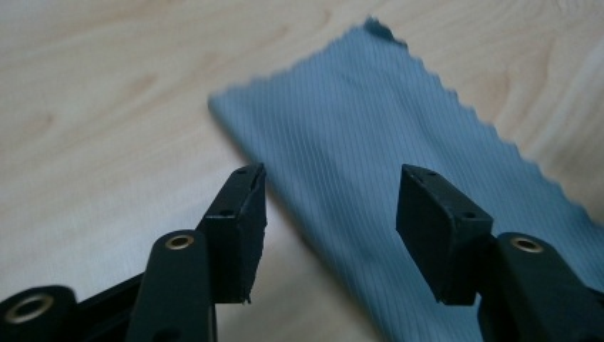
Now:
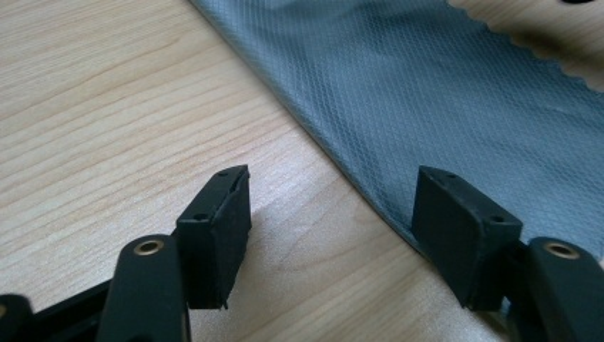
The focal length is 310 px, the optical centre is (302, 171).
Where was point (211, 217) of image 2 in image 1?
on the gripper
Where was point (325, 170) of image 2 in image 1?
out of view
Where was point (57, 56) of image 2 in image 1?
[86, 249]
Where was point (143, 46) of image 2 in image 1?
hidden
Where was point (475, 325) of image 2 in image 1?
out of view
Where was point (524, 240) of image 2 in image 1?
on the gripper
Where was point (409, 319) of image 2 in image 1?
out of view
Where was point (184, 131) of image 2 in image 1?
out of view
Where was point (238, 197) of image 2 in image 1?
on the gripper
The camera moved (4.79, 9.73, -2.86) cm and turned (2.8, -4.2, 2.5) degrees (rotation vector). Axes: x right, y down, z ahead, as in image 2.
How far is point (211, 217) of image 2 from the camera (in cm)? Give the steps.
Match in image 1: it moves with the camera, so can't triangulate
Estimated depth ≈ 6.7 cm
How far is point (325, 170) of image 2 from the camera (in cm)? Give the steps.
Match in image 1: out of view, so can't triangulate
Estimated depth ≈ 12.0 cm
